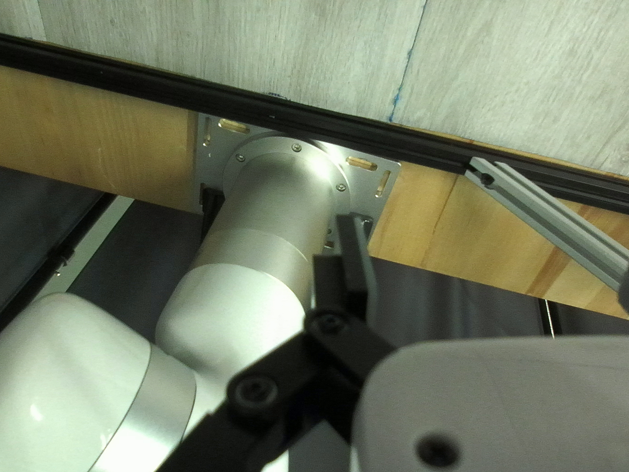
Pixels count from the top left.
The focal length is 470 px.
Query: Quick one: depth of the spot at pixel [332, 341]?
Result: 0.101 metres
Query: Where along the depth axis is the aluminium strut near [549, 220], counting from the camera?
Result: 0.344 metres
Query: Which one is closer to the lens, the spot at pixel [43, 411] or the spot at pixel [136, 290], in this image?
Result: the spot at pixel [43, 411]
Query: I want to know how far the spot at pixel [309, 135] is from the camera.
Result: 0.419 metres
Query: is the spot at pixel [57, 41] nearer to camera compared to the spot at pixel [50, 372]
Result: no
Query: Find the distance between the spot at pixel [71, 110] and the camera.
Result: 0.452 metres
